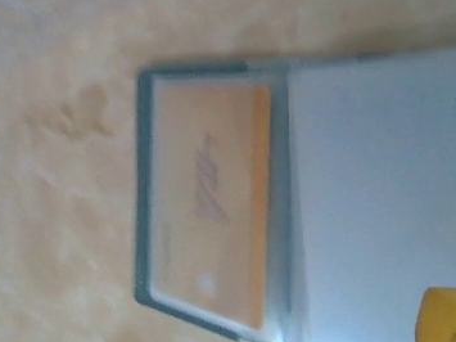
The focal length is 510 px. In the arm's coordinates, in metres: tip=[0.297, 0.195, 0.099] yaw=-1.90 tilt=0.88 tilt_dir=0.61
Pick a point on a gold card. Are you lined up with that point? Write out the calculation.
Gold card: at (210, 157)
Going straight down, the gripper lands at: (364, 249)
Offset right in the image ≈ -0.060 m
Offset up in the image ≈ 0.025 m
Image right, in the arm's axes = (cos(yaw), sin(yaw)) = (cos(-1.90), sin(-1.90)) = (-0.323, -0.946)
Image up, in the arm's axes = (-sin(yaw), cos(yaw)) = (0.946, -0.323)
Move = offset right × image right + offset up × image up = -0.060 × (-0.323, -0.946) + 0.025 × (0.946, -0.323) = (0.043, 0.049) m
Target = tip + move = (0.297, 0.195) + (0.043, 0.049) = (0.340, 0.244) m
Length of the move = √(0.043² + 0.049²) = 0.065 m
Lined up (within 0.02 m)? 0.065 ≥ 0.02, so no
